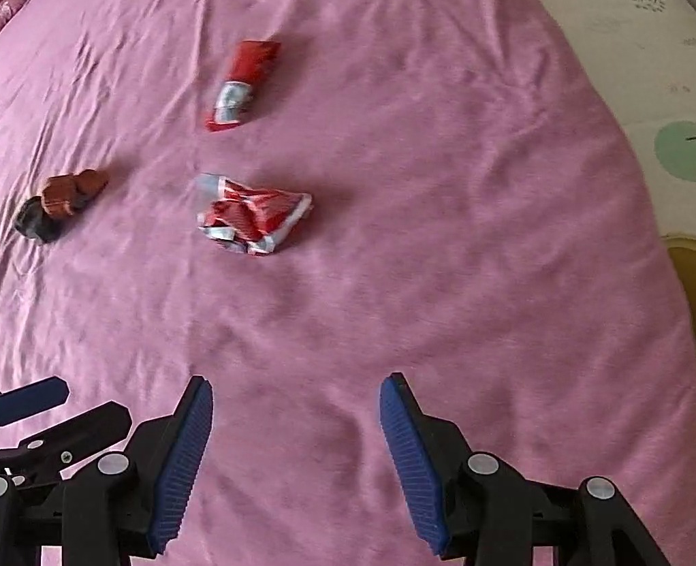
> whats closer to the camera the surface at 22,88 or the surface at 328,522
The surface at 328,522.
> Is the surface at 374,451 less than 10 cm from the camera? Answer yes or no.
No.
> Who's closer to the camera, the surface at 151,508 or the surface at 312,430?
The surface at 151,508.
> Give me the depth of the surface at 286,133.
Roughly 34 cm.
